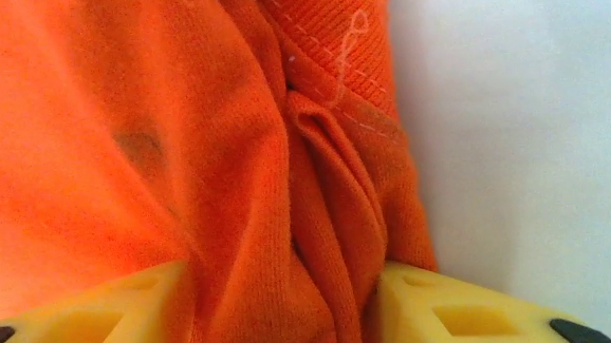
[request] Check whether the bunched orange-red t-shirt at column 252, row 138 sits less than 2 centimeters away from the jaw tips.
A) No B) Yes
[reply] A
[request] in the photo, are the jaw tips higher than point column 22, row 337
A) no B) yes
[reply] B
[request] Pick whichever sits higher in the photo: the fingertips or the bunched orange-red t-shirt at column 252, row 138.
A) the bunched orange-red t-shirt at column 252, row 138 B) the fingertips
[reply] A
